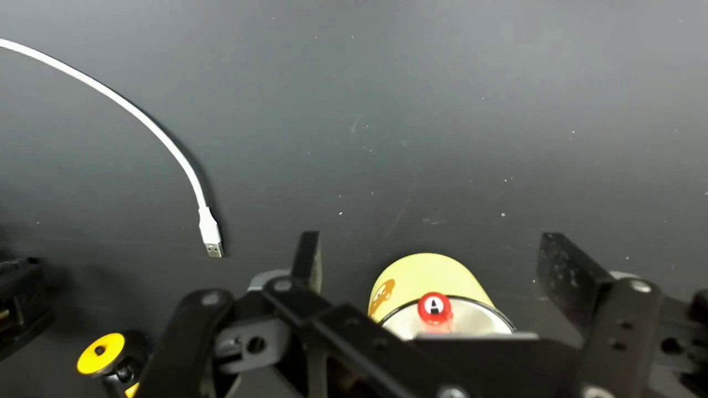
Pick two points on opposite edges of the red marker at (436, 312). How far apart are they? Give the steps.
Real size: about 1.7 cm
Endpoints: (418, 312), (452, 312)
Size in pixels = 452 - 418 = 34 px
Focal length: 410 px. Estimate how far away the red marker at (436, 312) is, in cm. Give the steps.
Depth = focal length * real size / size in pixels = 410 * 1.7 / 34 = 20.5 cm
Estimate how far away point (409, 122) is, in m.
0.289
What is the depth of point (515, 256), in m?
0.309
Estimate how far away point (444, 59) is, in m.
0.278
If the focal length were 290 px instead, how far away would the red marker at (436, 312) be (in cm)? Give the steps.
Depth = focal length * real size / size in pixels = 290 * 1.7 / 34 = 14.5 cm
